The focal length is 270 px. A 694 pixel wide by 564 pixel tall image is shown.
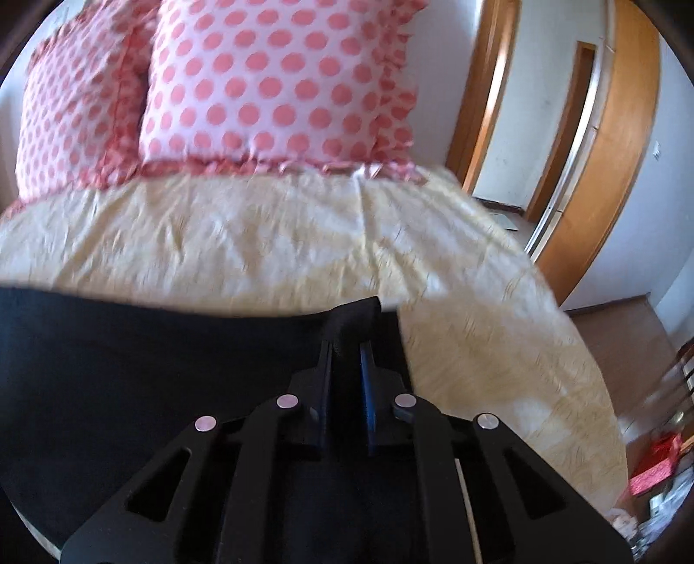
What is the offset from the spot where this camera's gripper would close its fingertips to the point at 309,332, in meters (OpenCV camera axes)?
(-0.021, -0.009, 0.015)

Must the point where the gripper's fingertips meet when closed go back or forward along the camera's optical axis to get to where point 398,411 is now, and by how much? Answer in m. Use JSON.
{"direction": "back", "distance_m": 0.056}

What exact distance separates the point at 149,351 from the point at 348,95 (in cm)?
33.1

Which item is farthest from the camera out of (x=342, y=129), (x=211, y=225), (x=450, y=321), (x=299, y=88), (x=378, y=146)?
(x=378, y=146)

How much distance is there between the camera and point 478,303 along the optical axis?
180mm

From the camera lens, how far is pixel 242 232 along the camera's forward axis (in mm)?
209

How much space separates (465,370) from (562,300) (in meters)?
1.452

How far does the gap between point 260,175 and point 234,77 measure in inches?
5.42

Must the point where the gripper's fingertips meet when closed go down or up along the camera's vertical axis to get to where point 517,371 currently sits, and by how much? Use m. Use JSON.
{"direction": "down", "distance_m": 0.021}

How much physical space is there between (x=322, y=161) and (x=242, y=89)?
0.468 feet

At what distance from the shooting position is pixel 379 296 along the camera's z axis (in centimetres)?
17.4

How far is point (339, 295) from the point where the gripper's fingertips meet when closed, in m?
0.050

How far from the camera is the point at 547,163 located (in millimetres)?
1956

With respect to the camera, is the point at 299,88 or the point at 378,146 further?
the point at 378,146

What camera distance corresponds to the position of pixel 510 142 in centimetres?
180.9

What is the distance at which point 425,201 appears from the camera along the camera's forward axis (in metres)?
0.289

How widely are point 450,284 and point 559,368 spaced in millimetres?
110

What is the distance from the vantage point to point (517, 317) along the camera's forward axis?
0.173 meters

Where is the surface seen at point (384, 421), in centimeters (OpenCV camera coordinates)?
(1.1, 4.2, 7.2)

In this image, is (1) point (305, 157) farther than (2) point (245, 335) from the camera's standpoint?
Yes

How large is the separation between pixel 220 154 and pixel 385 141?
235 mm

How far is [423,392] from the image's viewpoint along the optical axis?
12.8 cm

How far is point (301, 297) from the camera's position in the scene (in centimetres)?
16.6

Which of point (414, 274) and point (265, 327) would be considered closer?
point (265, 327)

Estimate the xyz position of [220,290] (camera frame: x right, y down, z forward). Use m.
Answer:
(-0.082, 0.005, 0.161)

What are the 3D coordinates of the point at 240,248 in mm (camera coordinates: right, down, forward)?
(-82, -26, 194)

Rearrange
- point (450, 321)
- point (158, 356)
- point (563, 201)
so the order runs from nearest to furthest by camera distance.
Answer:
point (158, 356) → point (450, 321) → point (563, 201)
